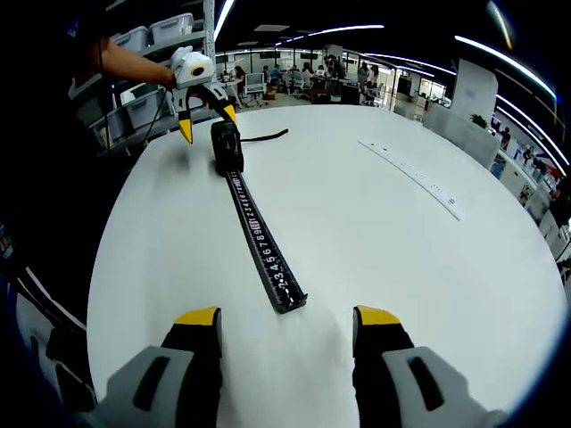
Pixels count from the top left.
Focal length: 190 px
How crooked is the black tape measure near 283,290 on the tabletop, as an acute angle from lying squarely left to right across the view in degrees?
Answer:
69°.
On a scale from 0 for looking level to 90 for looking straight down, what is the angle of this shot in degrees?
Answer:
44°.
